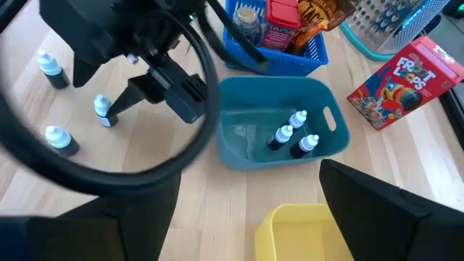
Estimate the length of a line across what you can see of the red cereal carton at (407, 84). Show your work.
Real span ≈ 7.1 cm
Edges: (387, 61), (423, 103)
Span in pixels = √((423 - 387)² + (103 - 61)²) = 55 px
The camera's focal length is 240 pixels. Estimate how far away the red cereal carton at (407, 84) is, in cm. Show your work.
Distance from the camera = focal length × real span / span in pixels = 240 × 7.1 / 55 = 31.0 cm
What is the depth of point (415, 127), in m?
0.40
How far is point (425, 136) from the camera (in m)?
0.39
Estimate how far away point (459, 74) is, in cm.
27.6
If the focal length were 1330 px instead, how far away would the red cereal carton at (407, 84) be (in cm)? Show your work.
Distance from the camera = focal length × real span / span in pixels = 1330 × 7.1 / 55 = 171.7 cm
